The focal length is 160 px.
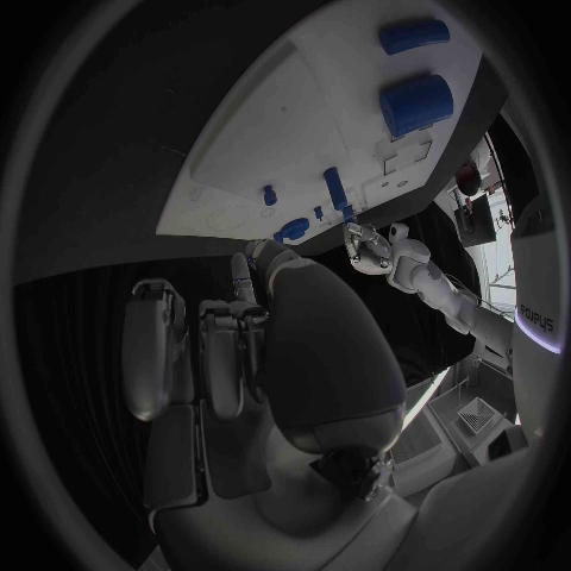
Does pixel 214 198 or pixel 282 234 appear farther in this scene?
pixel 282 234

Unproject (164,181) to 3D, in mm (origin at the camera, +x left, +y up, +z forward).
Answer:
(108, 77, 115)

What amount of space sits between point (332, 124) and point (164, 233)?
0.705 feet

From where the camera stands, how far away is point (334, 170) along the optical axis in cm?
15.3

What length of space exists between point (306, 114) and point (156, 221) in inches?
7.36

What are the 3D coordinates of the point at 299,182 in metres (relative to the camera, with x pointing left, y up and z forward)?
(-0.020, 0.090, 0.164)

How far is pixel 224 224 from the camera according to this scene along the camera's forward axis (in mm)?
221

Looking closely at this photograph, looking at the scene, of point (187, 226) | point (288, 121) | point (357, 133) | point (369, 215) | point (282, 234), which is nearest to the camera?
point (288, 121)

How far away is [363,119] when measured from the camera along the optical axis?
0.11 m

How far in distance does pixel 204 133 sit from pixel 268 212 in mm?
150

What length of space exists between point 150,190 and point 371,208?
1.477 feet

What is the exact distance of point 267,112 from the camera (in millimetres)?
78

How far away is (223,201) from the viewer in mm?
170

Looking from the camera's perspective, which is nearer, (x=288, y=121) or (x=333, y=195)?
(x=288, y=121)

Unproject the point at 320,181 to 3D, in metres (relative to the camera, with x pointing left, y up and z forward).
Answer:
(-0.047, 0.099, 0.173)

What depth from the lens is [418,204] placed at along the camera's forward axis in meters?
0.43

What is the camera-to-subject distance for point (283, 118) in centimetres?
8.5

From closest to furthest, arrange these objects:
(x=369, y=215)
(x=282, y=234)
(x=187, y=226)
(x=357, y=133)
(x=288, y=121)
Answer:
1. (x=288, y=121)
2. (x=357, y=133)
3. (x=187, y=226)
4. (x=282, y=234)
5. (x=369, y=215)

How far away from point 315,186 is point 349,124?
0.07 m

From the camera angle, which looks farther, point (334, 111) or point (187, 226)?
point (187, 226)

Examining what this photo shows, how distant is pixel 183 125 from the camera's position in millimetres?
80

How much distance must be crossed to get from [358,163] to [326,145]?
0.09m

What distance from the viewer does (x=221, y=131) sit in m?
0.08
